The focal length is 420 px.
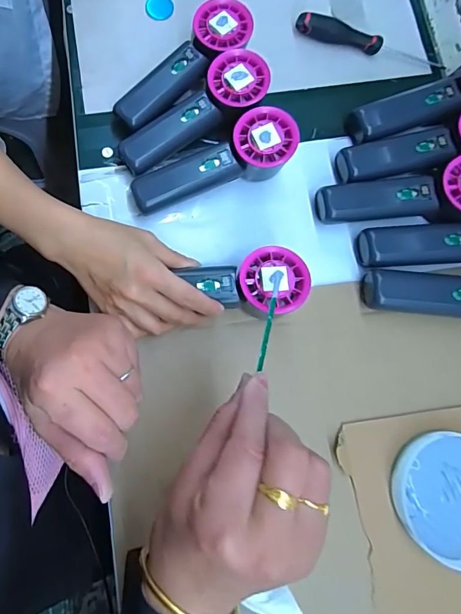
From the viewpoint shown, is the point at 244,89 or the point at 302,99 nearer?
the point at 244,89

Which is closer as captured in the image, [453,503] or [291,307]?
[291,307]

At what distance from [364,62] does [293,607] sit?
1.638 ft

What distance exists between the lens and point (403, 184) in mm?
421

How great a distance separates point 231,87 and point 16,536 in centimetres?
45.2

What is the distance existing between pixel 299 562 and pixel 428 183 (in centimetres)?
33.4

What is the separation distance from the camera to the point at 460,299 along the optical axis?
422 mm

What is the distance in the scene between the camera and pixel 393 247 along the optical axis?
420 mm

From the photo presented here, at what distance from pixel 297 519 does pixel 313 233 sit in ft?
0.872

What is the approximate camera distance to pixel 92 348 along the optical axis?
27.2cm

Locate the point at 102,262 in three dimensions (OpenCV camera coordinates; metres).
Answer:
(-0.106, -0.038, 0.319)

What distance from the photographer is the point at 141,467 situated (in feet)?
1.224

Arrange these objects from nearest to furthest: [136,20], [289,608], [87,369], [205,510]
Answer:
[205,510]
[87,369]
[289,608]
[136,20]

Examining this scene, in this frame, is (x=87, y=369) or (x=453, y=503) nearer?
(x=87, y=369)

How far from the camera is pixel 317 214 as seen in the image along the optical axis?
42.6cm

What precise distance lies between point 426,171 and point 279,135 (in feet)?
0.500

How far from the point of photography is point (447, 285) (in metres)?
0.422

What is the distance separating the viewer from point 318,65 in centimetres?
44.6

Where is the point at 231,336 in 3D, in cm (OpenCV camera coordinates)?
(-0.6, 2.1, 40.4)

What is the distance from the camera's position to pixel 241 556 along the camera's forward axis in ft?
0.779

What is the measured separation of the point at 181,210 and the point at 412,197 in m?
0.214

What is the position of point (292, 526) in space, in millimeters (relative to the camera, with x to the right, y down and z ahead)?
(25, 106, 247)

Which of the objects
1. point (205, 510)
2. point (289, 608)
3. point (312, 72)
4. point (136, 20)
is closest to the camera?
point (205, 510)
